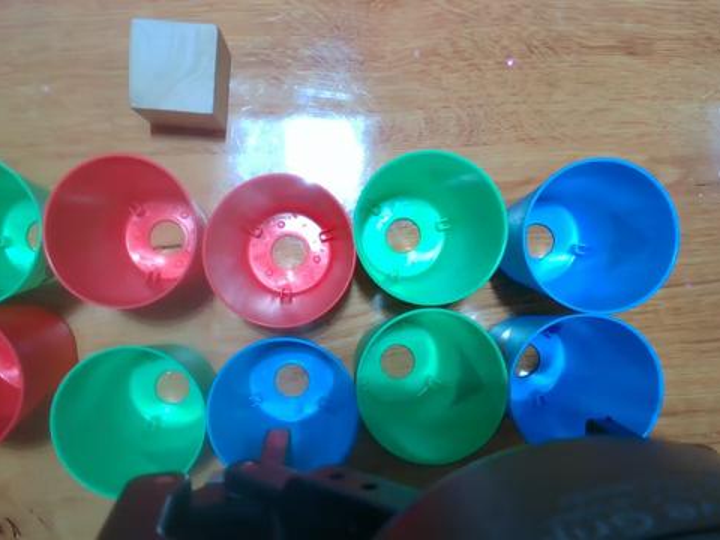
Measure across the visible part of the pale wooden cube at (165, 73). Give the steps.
Physical size ≈ 5.6 cm
Edge pixels: (129, 72), (228, 77)
Size in the image = sqrt((228 - 129)^2 + (77 - 72)^2) = 99 px
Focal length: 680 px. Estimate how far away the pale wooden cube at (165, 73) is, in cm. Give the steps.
Distance from the camera = focal length * physical size / size in the image = 680 * 5.6 / 99 = 38.5 cm
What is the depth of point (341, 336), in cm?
42.8
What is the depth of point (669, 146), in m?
0.424
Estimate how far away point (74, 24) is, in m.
0.424
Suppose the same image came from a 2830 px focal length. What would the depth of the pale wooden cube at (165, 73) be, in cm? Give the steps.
Distance from the camera = focal length * physical size / size in the image = 2830 * 5.6 / 99 = 160.1 cm
